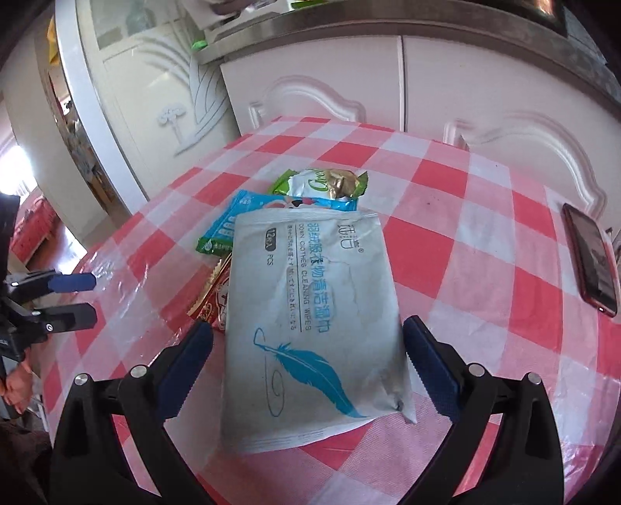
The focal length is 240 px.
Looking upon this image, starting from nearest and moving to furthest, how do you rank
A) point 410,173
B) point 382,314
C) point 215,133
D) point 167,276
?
point 382,314 → point 167,276 → point 410,173 → point 215,133

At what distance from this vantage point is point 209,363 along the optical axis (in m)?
0.130

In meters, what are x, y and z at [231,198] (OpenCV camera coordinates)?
(-0.083, -0.060, 0.246)

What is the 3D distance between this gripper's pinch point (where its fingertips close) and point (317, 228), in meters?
0.055

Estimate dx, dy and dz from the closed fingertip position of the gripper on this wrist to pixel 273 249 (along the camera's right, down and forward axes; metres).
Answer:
(-0.021, -0.039, 0.009)

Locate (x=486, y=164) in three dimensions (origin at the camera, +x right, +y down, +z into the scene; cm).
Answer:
(22.0, -11.0, 21.5)

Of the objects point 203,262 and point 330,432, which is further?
point 203,262

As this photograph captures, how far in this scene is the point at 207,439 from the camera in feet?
0.319

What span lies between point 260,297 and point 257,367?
36 millimetres

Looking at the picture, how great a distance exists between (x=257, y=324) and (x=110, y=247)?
11.28 inches

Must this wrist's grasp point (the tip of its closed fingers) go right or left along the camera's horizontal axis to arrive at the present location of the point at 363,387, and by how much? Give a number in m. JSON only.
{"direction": "right", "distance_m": 0.023}

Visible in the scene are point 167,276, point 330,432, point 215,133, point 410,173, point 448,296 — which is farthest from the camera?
point 215,133

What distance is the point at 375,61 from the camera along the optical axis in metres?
0.241

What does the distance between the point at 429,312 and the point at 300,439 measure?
0.329 ft

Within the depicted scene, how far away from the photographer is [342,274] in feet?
0.407

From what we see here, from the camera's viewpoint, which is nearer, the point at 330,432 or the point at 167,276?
the point at 330,432

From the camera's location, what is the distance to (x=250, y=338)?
107 mm

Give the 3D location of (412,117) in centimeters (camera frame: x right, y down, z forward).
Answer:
(15.1, -19.4, 27.6)

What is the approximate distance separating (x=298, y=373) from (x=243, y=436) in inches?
1.59

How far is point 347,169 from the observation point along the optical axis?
24.1 cm

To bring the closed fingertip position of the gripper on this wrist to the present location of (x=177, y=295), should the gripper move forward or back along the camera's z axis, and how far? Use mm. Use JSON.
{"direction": "forward", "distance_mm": 42}

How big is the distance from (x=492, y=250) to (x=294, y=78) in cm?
39.7

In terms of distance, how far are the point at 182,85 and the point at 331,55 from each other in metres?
0.395

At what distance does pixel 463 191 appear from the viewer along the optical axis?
190 millimetres

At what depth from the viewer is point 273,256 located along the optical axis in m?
0.135

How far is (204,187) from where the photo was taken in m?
0.279
